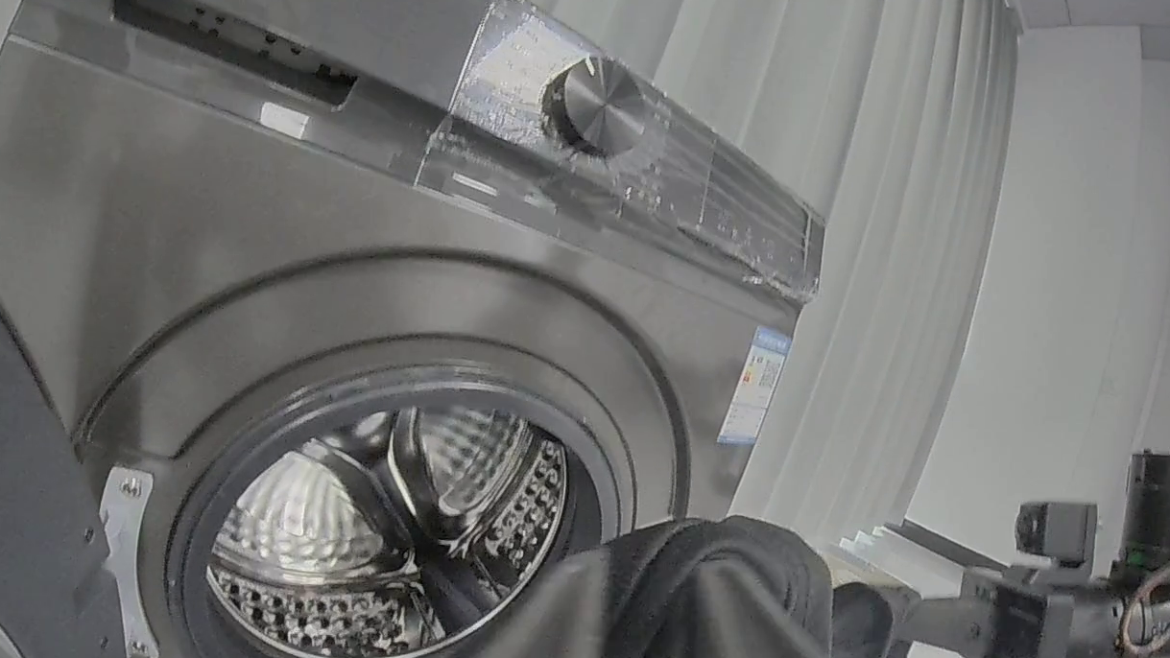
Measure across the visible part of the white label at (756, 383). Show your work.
Physical size ≈ 11.7 cm
Edges: (735, 444), (776, 331)
Size in the image = √((776 − 735)² + (444 − 331)²) = 120 px
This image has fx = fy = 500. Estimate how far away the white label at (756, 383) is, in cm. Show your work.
Distance = focal length × physical size ÷ size in the image = 500 × 11.7 ÷ 120 = 48.8 cm
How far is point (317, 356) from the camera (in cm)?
23.5
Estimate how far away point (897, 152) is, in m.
1.41
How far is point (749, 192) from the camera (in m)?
0.41
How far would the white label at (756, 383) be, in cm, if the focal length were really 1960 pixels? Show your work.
Distance = focal length × physical size ÷ size in the image = 1960 × 11.7 ÷ 120 = 191.1 cm
